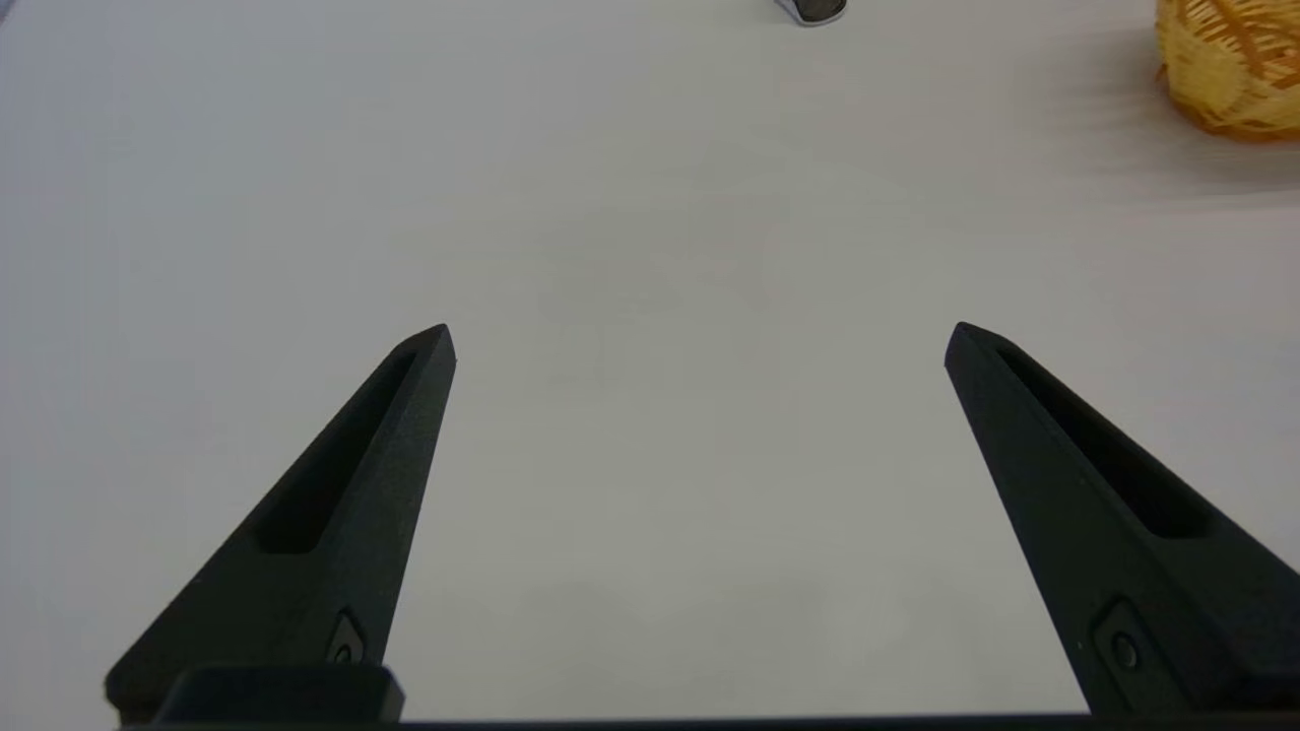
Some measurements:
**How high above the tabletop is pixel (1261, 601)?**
13.7 centimetres

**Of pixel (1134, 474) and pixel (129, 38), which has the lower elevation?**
pixel (129, 38)

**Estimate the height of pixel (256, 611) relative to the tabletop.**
14.1 centimetres

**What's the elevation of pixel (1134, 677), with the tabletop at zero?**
12.4 centimetres

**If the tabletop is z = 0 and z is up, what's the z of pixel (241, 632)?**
14.2 centimetres

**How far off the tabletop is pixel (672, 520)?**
0.0 centimetres

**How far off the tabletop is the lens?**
20.9 centimetres

